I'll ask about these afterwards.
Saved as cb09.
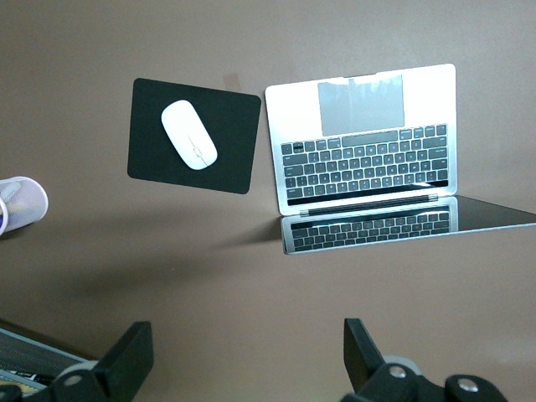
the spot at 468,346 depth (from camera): 607mm
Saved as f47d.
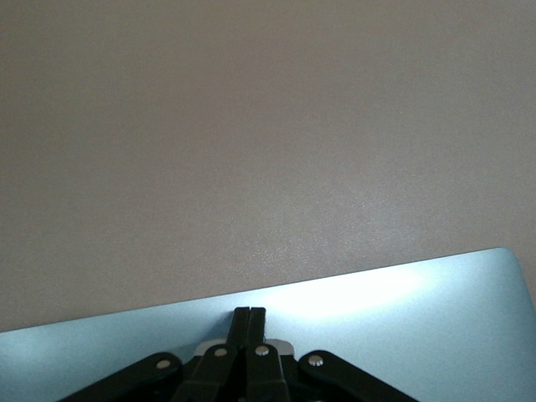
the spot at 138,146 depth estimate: 198mm
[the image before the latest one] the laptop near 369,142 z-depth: 529mm
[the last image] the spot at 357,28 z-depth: 241mm
